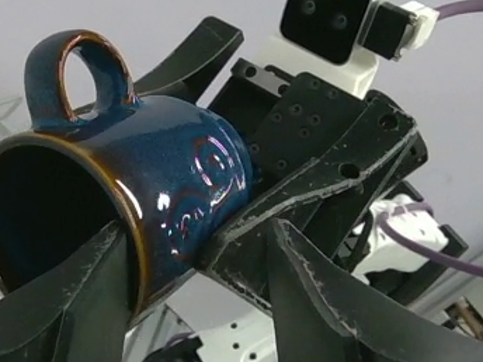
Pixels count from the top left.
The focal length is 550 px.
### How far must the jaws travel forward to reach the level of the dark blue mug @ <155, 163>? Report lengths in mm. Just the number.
16

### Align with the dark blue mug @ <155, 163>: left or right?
left

